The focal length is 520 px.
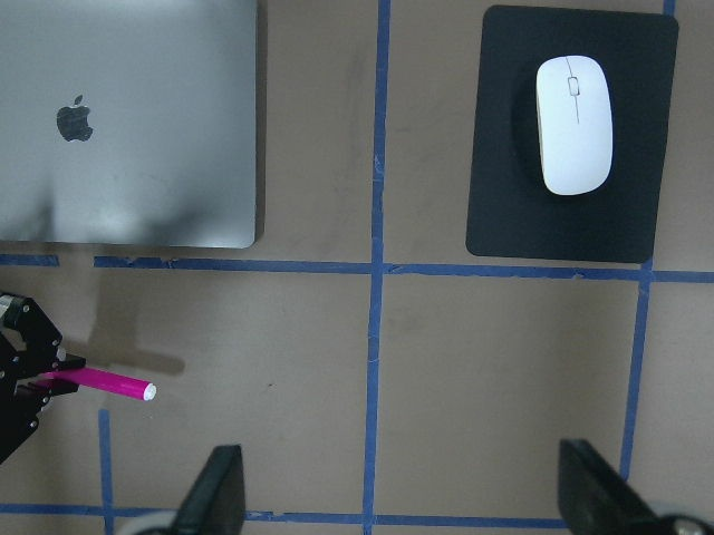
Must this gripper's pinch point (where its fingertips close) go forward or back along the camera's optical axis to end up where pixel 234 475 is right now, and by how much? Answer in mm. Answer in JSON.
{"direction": "back", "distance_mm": 23}

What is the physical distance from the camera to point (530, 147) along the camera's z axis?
0.444 m

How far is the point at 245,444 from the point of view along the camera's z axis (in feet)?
1.584

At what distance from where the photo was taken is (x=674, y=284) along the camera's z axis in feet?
1.514

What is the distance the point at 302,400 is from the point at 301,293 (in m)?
0.100

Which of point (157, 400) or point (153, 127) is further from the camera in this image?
point (157, 400)

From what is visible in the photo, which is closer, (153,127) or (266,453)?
(153,127)

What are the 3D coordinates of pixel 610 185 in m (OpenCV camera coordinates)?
(0.217, -0.071, 0.448)

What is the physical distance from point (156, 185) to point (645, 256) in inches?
16.94

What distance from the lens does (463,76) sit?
436mm

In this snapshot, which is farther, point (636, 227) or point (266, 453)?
point (266, 453)

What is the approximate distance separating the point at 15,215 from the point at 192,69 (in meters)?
0.200

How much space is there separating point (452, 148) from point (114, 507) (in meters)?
0.458

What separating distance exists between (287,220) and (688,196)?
35.0 centimetres

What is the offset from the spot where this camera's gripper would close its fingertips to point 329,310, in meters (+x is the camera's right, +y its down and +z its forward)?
(-0.038, -0.019, 0.305)

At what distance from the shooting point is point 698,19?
429 mm

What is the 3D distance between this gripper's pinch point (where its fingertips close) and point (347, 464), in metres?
0.350

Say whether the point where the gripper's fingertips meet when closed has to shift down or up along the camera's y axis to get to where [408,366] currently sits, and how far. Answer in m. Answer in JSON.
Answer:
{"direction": "down", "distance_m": 0.032}

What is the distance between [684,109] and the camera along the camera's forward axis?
440mm

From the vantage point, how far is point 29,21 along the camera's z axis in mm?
425

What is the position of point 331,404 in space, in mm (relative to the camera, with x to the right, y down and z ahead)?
(-25, 126, 477)

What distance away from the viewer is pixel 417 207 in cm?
45.2

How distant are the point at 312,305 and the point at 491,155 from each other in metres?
0.203

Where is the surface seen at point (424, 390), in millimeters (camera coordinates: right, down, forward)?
(60, 113, 475)

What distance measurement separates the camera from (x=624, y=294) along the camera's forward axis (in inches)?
18.21
